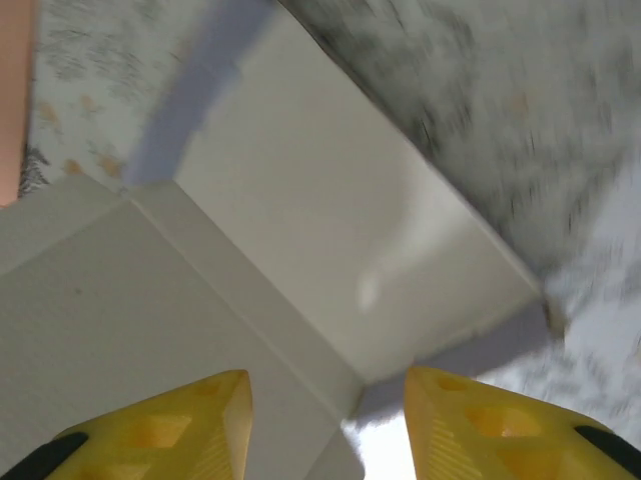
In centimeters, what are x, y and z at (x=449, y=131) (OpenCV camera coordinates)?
(5.7, -4.9, 17.8)

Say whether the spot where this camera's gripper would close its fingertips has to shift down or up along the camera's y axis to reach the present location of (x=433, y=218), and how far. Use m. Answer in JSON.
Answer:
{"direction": "up", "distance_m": 0.046}

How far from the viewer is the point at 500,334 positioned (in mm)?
208

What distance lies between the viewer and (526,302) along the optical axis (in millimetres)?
196

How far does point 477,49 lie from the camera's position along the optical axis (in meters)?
0.161

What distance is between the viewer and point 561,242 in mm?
178

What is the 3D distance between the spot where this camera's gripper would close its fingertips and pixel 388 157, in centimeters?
12.9

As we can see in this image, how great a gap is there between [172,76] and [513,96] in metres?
0.179

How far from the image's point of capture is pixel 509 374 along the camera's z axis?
0.215 meters

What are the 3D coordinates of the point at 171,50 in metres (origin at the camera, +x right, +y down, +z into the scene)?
(-0.084, -0.105, 0.215)

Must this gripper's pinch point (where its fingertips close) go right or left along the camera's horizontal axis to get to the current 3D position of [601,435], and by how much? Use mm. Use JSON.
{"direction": "right", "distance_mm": 43}

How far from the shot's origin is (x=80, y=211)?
20.9 cm

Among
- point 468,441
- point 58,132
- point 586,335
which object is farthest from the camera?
point 58,132

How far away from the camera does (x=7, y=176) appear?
0.301m

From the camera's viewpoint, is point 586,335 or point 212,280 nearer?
point 586,335

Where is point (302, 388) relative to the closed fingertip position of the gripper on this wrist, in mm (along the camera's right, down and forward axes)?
(-13, 54, 141)

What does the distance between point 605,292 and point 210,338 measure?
0.650ft

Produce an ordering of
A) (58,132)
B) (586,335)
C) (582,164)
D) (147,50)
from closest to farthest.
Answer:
(582,164), (586,335), (147,50), (58,132)

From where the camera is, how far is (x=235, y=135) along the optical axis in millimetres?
221

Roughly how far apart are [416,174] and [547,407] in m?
0.137

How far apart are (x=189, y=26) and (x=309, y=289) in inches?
6.38

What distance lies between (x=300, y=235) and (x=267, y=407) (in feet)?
0.322

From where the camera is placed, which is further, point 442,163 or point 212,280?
point 212,280

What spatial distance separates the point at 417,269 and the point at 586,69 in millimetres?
115

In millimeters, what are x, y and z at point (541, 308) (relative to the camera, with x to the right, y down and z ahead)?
(109, 34, 194)

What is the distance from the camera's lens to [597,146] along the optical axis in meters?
0.159

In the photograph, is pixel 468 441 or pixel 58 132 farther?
pixel 58 132
